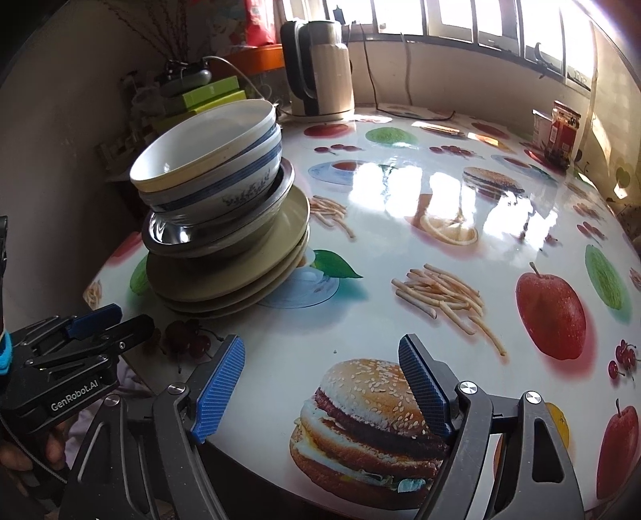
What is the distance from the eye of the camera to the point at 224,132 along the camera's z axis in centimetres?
16.7

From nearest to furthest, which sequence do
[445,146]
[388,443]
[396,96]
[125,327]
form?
[388,443]
[125,327]
[445,146]
[396,96]

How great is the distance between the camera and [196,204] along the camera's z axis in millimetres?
122

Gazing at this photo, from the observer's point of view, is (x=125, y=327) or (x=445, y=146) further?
(x=445, y=146)

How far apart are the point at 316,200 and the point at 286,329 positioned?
0.14 m

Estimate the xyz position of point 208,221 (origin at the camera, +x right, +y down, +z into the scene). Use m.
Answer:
(-0.069, -0.031, 0.139)

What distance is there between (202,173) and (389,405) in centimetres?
15.8

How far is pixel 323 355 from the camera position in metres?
0.14

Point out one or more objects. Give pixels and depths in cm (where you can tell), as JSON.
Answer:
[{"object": "steel bowl", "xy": [180, 232]}, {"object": "blue-banded white bowl", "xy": [224, 192], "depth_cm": 12.5}, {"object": "cream-rimmed bowl", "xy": [200, 148], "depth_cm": 16.6}, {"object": "kettle", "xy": [317, 68], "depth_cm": 35.9}, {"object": "table", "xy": [401, 208], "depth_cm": 22.0}]

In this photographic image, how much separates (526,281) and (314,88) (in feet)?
1.58

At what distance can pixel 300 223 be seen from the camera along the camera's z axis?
0.17 metres

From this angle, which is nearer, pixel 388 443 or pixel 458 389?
pixel 458 389

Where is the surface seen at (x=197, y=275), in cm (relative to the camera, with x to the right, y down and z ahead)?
(-8.6, 0.2, 15.9)

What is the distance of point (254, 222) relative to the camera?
0.468 ft

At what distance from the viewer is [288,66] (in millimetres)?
318

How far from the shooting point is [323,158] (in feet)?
1.03

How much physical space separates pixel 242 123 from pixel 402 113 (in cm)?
46.2

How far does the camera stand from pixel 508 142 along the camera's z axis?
345 millimetres
